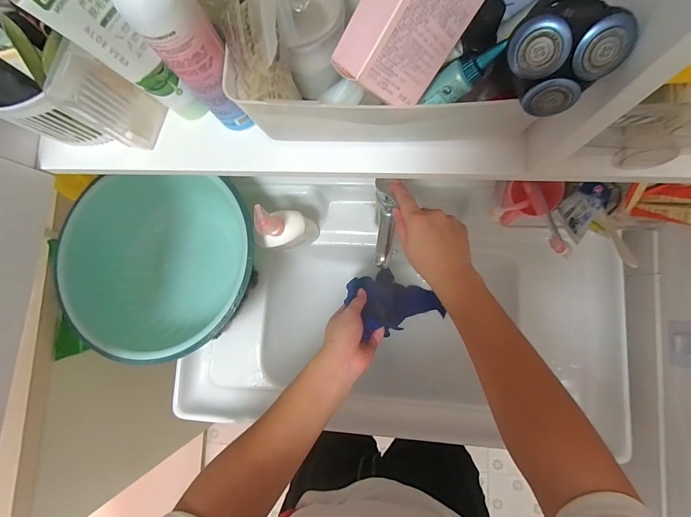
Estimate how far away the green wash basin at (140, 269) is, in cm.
60.6
